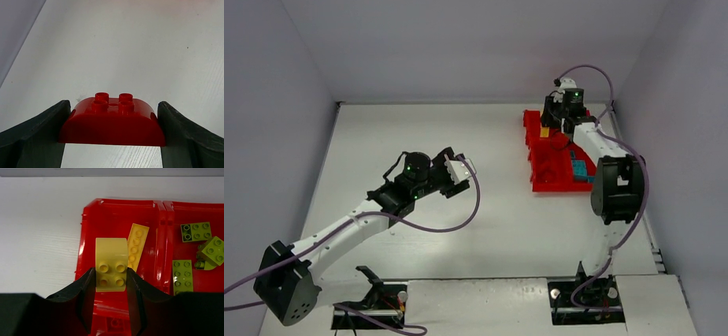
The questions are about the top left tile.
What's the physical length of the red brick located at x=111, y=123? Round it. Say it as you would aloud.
five centimetres
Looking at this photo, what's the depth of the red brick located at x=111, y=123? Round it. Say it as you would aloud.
eleven centimetres
